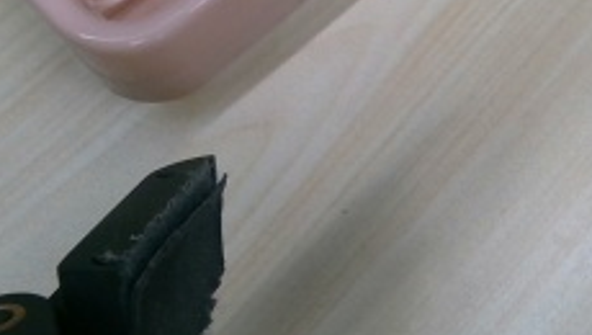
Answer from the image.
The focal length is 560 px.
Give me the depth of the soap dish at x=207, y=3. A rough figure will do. 0.13 meters
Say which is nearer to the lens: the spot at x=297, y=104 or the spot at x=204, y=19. the spot at x=204, y=19
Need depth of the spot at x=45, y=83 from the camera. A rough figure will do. 0.16 meters
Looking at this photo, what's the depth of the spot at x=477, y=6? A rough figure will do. 0.17 meters
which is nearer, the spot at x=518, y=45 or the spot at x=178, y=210 the spot at x=178, y=210
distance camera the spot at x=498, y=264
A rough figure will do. 0.15 meters
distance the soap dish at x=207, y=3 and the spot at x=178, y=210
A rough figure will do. 0.07 meters
